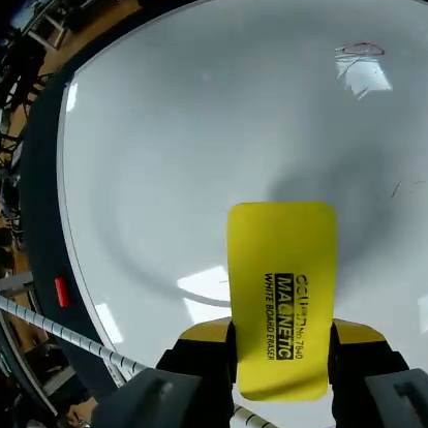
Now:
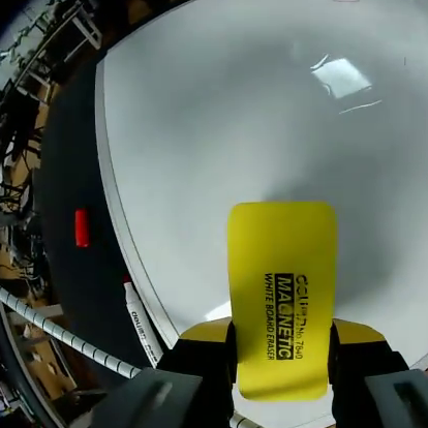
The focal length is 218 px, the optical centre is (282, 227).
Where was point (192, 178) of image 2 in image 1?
[137, 305]
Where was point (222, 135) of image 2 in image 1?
[157, 279]
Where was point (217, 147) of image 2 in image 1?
[153, 288]
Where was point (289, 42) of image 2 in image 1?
[243, 148]
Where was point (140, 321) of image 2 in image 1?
[113, 371]
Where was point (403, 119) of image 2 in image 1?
[339, 292]
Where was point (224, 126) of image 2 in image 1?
[158, 269]
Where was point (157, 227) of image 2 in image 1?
[118, 327]
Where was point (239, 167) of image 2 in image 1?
[170, 312]
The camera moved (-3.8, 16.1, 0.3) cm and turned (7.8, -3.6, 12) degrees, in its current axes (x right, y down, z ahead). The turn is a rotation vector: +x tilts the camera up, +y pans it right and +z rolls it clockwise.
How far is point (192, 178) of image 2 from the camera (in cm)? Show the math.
In image 1: (137, 305)
Lens distortion: too large to triangulate
Depth ≈ 15.6 cm
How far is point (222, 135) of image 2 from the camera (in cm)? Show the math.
In image 1: (157, 279)
Lens distortion: too large to triangulate
Depth ≈ 15.9 cm
